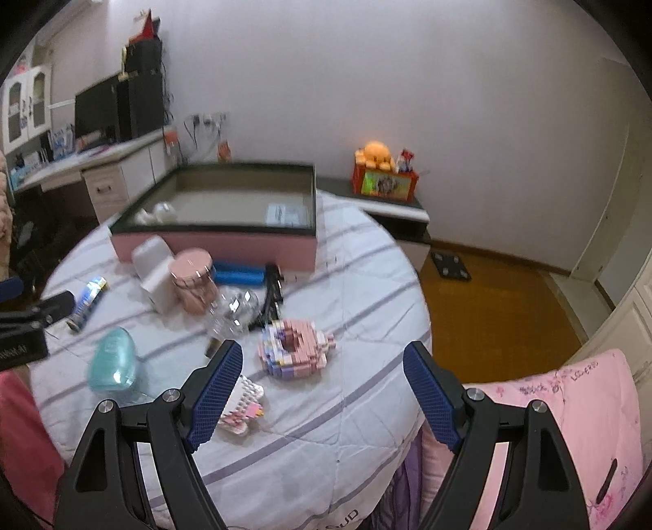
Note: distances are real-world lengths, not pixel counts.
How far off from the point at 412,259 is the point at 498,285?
32.68 inches

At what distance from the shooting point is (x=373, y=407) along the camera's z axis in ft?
0.594

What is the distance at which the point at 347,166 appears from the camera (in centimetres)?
134.7

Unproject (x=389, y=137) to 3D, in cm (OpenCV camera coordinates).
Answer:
(38.3, -80.0, 121.5)

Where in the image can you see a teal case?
(112,361)

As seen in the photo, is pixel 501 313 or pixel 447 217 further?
pixel 447 217

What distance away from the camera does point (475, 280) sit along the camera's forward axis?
1.493 meters

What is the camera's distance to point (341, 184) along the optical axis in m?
1.318

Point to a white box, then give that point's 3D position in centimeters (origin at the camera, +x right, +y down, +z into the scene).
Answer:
[157, 277], at (-16.5, -0.2, 21.5)

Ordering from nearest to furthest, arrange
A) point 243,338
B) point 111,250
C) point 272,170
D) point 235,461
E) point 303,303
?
1. point 235,461
2. point 243,338
3. point 303,303
4. point 111,250
5. point 272,170

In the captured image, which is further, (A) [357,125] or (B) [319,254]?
(A) [357,125]

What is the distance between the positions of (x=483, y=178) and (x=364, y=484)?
177.9 centimetres

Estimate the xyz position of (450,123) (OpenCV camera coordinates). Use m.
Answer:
(0.749, -0.908, 1.112)

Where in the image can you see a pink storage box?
[212,245]

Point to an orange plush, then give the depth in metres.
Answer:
[377,155], 1.105 metres

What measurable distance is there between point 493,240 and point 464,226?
1.136ft

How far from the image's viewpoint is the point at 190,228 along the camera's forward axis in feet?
0.823

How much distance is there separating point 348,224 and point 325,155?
1108 millimetres

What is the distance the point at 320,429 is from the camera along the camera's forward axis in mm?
164

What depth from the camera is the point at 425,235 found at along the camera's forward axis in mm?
1240

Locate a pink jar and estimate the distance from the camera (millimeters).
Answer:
(194,279), 208 millimeters

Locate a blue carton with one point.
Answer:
[88, 302]

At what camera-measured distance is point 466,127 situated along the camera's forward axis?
1.110 meters
